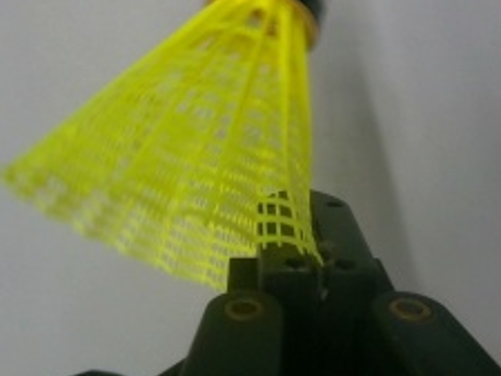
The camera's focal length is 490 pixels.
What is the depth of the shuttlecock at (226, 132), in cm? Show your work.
Actual size ≈ 3.9 cm
Endpoints: (150, 54), (310, 217)
Apparent size = √((310 − 150)² + (217 − 54)²) = 228 px
Distance = focal length × actual size ÷ apparent size = 490 × 3.9 ÷ 228 = 8.4 cm
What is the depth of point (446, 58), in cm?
15.4
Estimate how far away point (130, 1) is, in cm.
17.3
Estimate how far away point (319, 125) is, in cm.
15.9
